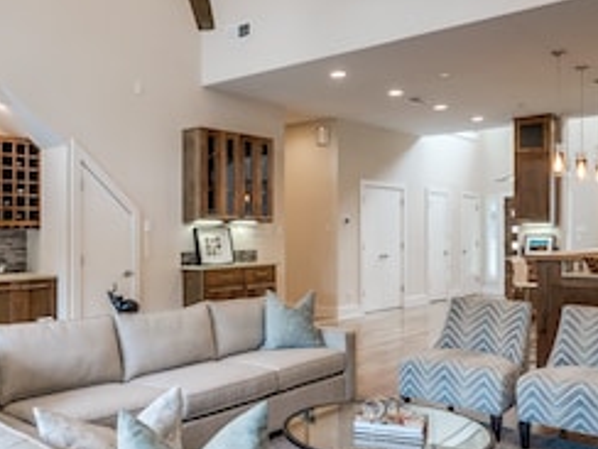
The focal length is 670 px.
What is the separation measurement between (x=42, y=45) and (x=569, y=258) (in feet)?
17.7

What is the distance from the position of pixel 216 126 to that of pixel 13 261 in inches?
102

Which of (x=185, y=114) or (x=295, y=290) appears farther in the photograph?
(x=295, y=290)

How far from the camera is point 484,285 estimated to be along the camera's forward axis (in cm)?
1384

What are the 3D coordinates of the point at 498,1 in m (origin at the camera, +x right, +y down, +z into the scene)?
(1.42, -1.61, 5.03)

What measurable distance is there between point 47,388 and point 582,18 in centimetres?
448

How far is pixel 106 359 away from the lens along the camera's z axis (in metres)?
3.67

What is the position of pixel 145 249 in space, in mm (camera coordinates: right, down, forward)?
(-1557, 250, 6546)

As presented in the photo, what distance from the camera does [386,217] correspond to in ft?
35.0

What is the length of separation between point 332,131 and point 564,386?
6225 millimetres

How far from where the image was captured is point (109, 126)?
6.21 metres

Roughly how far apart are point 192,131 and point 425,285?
6107 millimetres

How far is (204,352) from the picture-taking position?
4172 millimetres

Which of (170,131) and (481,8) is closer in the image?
(481,8)

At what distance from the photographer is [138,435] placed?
151 centimetres

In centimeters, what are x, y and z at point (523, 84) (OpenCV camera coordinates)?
(232, -146, 730)

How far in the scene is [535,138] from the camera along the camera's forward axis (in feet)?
30.0

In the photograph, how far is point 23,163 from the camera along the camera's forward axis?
6417 mm

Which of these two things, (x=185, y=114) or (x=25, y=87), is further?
(x=185, y=114)

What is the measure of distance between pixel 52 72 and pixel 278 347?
10.6ft

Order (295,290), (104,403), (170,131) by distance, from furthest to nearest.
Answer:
(295,290), (170,131), (104,403)

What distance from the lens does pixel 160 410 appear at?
6.05ft

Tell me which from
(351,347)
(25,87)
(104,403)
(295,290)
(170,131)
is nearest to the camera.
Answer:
(104,403)
